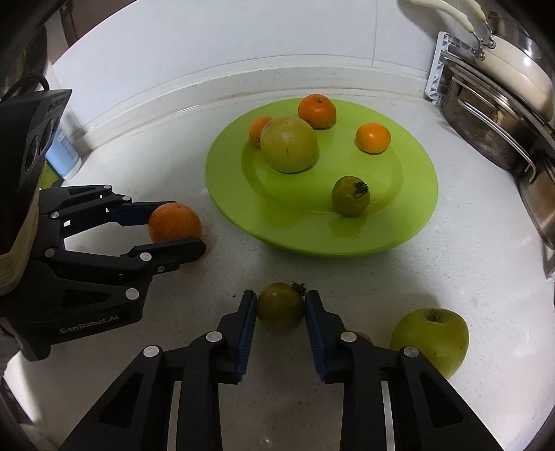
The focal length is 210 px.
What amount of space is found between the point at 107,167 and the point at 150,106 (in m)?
0.13

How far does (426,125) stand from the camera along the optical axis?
23.8 cm

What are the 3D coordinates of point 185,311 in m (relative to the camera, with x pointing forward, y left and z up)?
(0.135, 0.068, -0.052)

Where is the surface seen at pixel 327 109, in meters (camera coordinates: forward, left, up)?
(0.193, -0.049, 0.136)

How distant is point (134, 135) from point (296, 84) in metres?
0.30

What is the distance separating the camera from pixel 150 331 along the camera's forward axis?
127mm

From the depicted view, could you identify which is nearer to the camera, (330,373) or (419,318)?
(330,373)

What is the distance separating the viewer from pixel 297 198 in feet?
0.56

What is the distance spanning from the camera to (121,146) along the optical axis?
272mm

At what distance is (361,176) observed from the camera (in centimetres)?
17.8

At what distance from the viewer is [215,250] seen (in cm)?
15.8

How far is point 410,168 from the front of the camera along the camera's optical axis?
0.17m

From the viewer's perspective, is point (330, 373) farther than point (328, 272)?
No

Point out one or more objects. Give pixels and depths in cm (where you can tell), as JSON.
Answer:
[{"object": "green apple", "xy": [430, 338], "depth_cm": 7.7}, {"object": "white bottle", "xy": [64, 153]}, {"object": "small green tomato", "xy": [350, 196], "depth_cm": 13.8}, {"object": "orange", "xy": [174, 222], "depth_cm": 13.3}, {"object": "green plate", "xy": [399, 229], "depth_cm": 13.5}, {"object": "large green fruit", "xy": [289, 145], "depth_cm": 15.3}]

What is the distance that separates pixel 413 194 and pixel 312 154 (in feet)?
0.30

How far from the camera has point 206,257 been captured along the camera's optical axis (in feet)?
0.51

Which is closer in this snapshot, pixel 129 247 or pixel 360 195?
pixel 360 195

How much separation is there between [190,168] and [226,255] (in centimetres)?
12.1
